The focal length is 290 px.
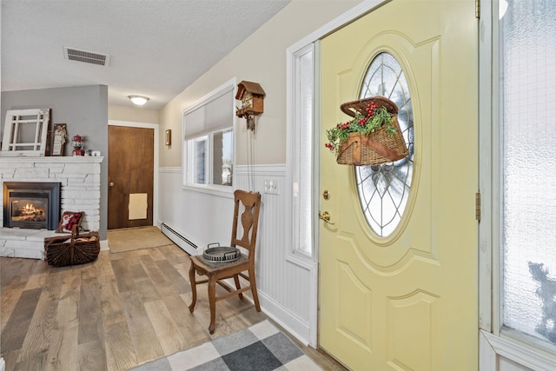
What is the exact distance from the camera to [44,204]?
4.23 m

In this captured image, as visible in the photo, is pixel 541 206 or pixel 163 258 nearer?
pixel 541 206

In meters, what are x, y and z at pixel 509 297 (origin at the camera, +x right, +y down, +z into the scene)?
(0.87, 0.42, 1.08)

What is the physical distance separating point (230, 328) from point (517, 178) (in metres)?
2.02

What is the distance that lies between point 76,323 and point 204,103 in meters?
2.71

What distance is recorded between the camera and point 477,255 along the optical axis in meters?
1.13

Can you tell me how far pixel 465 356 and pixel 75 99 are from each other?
5326 millimetres

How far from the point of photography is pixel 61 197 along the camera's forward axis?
4.20 metres

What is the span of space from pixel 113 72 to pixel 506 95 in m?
4.16

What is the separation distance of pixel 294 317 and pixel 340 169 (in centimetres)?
116

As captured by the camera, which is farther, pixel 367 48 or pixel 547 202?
pixel 367 48

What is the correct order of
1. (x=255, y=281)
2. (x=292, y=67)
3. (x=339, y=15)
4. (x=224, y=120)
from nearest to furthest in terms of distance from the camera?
(x=339, y=15) → (x=292, y=67) → (x=255, y=281) → (x=224, y=120)

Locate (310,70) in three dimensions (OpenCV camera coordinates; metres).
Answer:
(0.23, -0.82, 2.05)

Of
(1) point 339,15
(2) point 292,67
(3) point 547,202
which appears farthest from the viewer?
(2) point 292,67

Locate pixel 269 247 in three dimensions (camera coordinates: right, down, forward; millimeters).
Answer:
(-70, 523, 2428)

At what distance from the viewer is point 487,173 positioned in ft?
3.61

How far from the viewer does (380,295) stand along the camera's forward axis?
1.50m

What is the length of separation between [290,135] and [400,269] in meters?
1.18

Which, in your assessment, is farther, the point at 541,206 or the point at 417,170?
the point at 417,170

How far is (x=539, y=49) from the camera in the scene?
1.01 meters

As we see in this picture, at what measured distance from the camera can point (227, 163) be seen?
3391mm

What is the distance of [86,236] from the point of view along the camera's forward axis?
3805 mm

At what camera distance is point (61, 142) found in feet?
13.8
